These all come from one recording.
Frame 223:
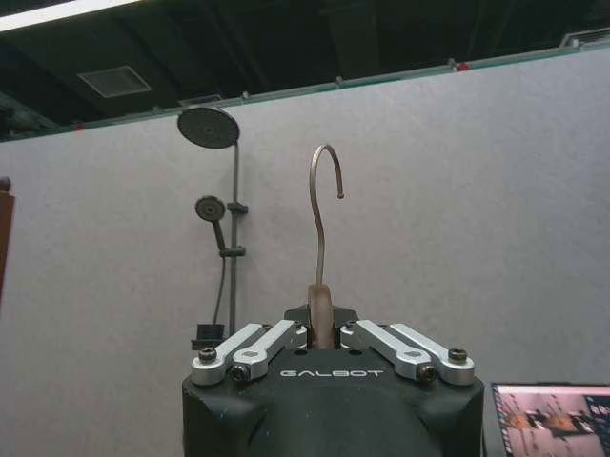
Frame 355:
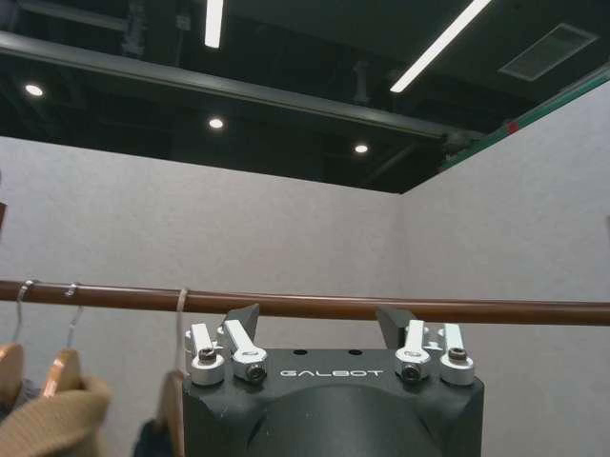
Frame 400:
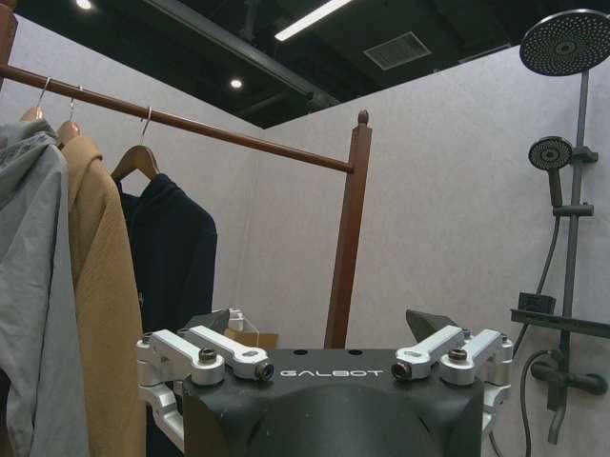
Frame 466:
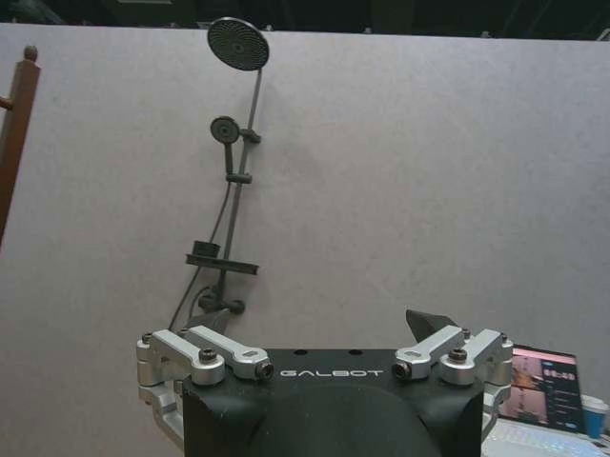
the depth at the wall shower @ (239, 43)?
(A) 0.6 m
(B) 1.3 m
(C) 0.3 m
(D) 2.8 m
(B)
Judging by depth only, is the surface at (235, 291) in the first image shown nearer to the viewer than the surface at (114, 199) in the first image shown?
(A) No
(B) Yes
(B)
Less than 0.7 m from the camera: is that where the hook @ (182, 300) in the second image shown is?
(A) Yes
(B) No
(A)
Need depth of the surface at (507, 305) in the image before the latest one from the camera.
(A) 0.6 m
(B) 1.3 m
(B)
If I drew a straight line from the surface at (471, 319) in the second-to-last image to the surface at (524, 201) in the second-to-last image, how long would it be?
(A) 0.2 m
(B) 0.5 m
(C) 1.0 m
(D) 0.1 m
(B)
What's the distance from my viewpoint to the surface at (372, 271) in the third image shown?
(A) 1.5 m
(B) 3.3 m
(A)
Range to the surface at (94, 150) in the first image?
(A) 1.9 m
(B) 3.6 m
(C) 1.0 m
(A)
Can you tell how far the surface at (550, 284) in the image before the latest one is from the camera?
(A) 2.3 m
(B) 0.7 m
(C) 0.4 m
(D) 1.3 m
(D)
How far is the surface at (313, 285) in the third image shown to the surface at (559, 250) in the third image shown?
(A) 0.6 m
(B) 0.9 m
(B)
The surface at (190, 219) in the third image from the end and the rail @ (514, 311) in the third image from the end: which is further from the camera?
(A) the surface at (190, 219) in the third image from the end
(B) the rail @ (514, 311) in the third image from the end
(A)
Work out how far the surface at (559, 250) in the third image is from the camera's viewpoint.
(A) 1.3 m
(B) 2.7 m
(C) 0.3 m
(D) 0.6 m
(A)
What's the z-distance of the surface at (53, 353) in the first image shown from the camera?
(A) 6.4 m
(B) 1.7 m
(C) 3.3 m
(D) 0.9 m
(B)
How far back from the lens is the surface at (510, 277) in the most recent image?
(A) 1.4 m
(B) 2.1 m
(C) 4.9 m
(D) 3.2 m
(A)
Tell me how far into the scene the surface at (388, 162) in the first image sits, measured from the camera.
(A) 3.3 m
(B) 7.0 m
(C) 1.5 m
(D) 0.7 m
(C)
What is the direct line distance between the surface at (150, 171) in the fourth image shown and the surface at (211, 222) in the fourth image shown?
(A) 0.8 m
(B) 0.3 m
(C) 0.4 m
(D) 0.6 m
(C)
